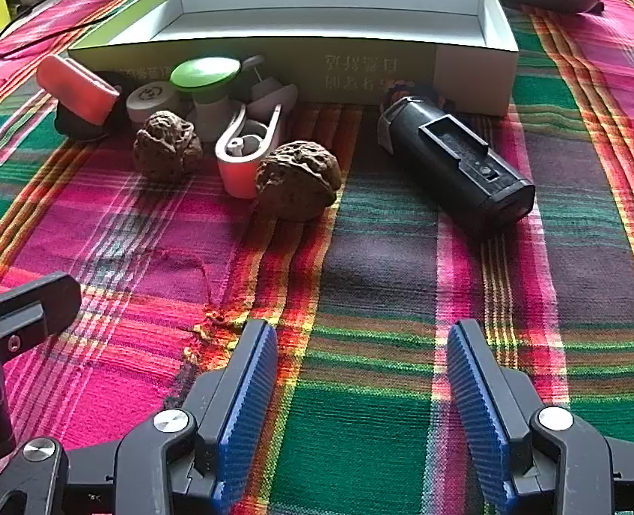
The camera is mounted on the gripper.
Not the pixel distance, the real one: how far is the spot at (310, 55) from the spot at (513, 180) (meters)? 0.110
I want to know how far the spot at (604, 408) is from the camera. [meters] 0.106
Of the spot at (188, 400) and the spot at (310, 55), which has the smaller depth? spot at (188, 400)
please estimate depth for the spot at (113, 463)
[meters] 0.073
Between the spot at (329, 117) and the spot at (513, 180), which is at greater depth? spot at (329, 117)
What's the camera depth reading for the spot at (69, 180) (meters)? 0.195
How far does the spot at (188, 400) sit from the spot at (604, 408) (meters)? 0.107
